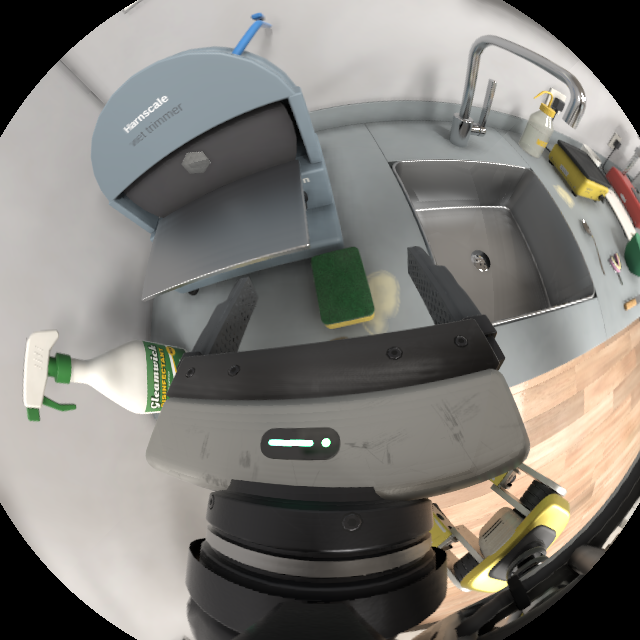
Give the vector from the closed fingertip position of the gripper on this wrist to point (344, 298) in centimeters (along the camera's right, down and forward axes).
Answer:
(2.4, 0.7, 11.2)

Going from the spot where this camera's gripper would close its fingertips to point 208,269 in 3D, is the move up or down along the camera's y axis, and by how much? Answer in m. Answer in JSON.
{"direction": "up", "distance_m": 0.021}

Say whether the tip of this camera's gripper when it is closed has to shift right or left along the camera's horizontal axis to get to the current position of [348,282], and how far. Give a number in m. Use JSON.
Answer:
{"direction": "right", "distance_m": 0.029}

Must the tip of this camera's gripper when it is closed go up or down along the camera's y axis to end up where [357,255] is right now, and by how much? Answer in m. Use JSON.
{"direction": "up", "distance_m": 0.049}

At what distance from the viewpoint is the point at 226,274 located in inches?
12.34

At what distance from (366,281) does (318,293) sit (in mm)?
60

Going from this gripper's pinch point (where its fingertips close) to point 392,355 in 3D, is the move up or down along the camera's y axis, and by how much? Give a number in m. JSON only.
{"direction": "down", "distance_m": 0.042}

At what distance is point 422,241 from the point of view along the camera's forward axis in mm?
290

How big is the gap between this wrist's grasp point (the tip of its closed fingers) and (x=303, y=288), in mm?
165

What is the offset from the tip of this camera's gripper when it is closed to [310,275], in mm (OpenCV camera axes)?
(-19, -31, 165)

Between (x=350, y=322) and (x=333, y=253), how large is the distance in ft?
0.301

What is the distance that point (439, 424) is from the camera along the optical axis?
0.040 metres

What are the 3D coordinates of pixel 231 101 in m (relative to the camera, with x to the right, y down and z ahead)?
(-0.084, -0.208, 0.125)

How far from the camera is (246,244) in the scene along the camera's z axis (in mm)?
206

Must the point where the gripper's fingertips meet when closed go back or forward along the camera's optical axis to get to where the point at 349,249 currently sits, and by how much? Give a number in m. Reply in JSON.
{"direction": "forward", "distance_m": 0.126}

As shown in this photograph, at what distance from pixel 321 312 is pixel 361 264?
78mm

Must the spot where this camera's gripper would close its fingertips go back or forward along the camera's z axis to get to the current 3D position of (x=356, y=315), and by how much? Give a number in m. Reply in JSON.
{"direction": "forward", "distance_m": 0.105}

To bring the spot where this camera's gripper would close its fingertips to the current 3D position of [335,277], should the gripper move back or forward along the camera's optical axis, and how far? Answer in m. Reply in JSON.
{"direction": "forward", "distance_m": 0.121}

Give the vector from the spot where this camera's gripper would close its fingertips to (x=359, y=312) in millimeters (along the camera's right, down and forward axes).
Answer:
(41, 24, 105)

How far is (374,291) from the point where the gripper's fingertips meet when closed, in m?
0.154
